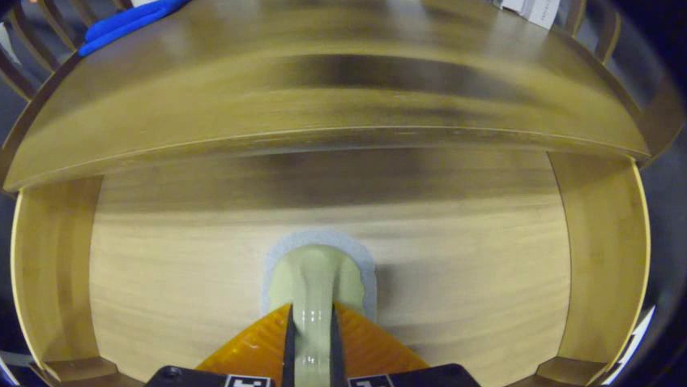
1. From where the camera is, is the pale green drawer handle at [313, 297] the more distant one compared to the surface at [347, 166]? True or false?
False.
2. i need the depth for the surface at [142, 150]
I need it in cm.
8.1 cm.
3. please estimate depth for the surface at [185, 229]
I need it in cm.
18.0 cm.
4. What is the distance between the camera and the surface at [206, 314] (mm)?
155 mm.
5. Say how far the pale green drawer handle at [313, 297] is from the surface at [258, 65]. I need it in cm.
13.1 cm.
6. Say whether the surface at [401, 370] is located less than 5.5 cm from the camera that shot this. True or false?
False.
